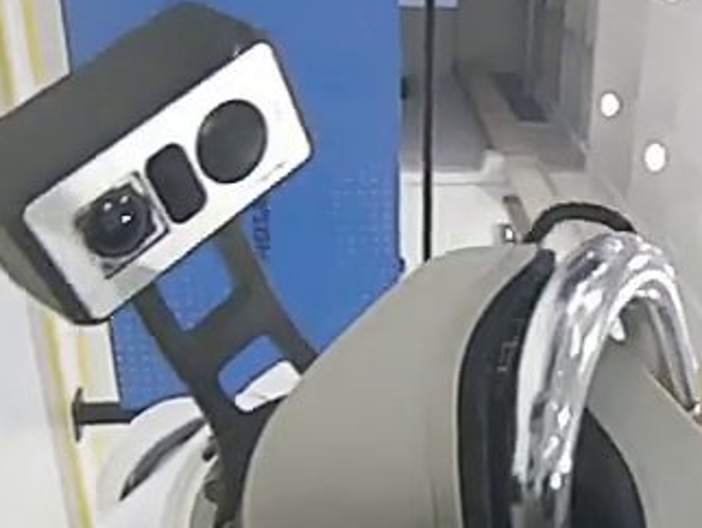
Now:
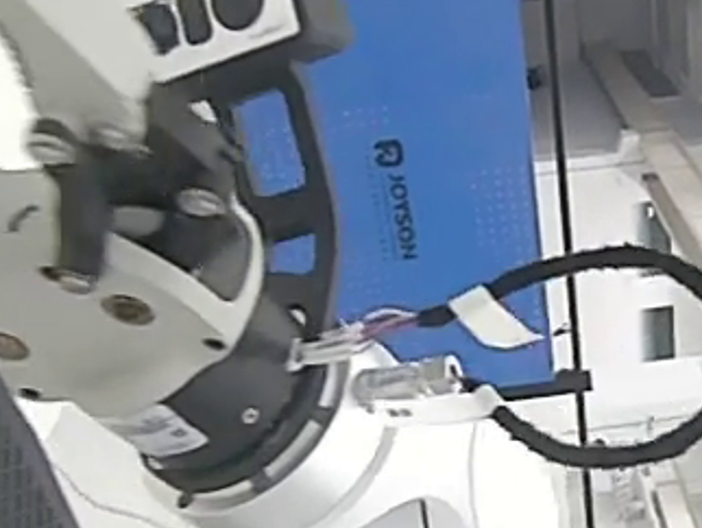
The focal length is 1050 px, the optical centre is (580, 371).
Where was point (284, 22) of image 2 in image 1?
moved
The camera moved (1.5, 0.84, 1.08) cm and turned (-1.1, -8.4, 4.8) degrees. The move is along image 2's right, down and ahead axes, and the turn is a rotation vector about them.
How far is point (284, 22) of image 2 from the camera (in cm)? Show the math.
In image 1: it moved, so can't triangulate
Depth by eye: about 29.2 cm
